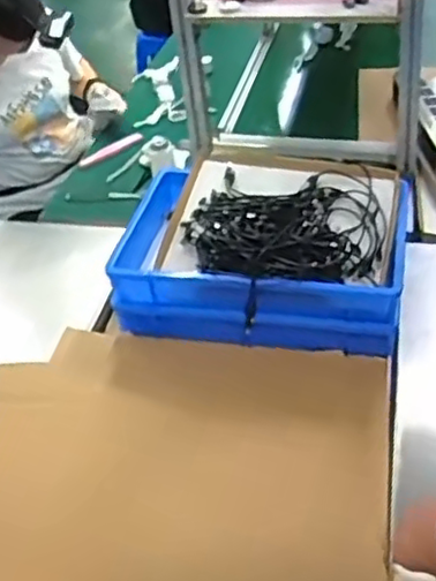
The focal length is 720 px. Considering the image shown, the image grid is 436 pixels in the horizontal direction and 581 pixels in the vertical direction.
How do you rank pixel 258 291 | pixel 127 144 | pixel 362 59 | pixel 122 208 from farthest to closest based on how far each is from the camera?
pixel 362 59 → pixel 127 144 → pixel 122 208 → pixel 258 291

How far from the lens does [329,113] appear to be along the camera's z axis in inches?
81.37

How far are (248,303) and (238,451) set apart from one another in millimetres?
209

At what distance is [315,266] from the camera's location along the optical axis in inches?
40.62

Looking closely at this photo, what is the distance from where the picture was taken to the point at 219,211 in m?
1.124

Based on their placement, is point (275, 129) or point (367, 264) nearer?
point (367, 264)

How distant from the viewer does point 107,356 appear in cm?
110.0

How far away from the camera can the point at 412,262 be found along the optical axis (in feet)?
3.989

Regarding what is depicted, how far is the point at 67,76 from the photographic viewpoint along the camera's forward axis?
1820 millimetres

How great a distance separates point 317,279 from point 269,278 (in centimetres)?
6.8

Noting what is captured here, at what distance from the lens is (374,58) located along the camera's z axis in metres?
2.085

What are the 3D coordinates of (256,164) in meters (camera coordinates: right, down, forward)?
(0.067, -0.218, 1.231)

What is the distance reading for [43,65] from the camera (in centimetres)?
172.4

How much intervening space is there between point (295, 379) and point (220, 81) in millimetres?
1244

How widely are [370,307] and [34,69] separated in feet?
3.592

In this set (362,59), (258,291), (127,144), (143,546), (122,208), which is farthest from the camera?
(362,59)

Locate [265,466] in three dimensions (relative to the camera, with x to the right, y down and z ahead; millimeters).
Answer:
(62, 215, 937)

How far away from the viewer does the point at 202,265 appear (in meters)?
1.073

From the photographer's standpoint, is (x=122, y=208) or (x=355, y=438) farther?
(x=122, y=208)

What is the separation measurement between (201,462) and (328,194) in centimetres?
46.5

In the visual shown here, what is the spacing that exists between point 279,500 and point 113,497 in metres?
0.198

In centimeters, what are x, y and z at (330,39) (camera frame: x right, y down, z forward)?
(32.8, -73.3, 203.0)

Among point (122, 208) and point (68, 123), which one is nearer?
point (122, 208)
